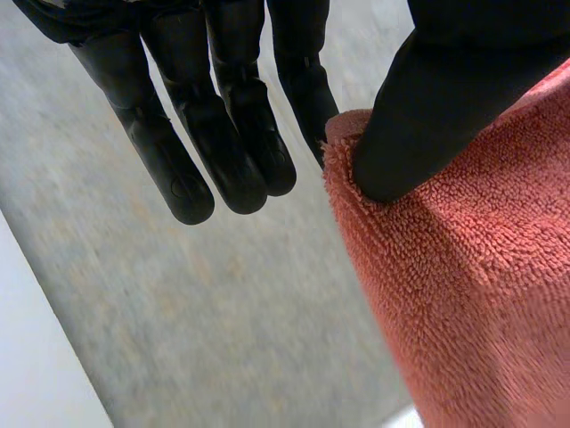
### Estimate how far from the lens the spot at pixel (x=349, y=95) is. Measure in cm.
approximately 74.7 centimeters

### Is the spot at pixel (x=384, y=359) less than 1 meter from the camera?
yes

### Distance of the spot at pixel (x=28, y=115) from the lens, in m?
approximately 0.670 meters

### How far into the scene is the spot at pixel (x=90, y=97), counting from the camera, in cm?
approximately 68.8 centimeters

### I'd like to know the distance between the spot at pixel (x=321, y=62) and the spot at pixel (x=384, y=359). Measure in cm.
approximately 62.5 centimeters

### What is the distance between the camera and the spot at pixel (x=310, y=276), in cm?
approximately 68.6 centimeters

